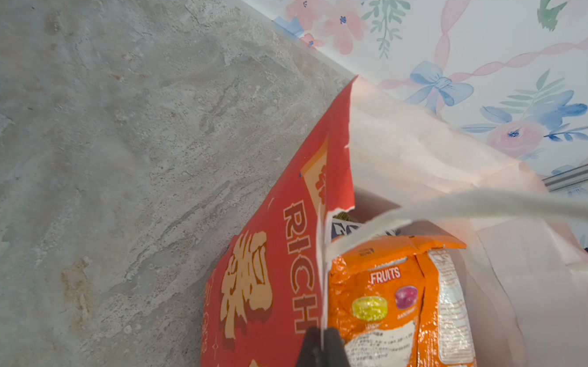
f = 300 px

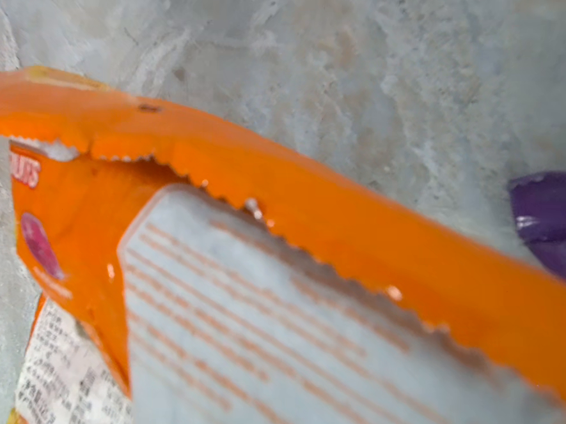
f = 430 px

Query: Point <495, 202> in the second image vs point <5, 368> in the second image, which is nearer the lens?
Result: Point <495, 202> in the second image
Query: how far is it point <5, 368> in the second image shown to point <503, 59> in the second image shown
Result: 243 mm
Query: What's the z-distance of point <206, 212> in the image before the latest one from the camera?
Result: 336 mm
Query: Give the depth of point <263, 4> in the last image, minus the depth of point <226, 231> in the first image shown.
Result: -194 mm
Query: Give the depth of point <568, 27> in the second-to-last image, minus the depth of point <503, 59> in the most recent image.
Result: 294 mm
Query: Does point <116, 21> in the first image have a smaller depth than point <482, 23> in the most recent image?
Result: No
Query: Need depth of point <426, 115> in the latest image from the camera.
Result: 144 mm
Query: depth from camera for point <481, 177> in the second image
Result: 146 mm
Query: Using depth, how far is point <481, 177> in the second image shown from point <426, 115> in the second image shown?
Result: 24 mm
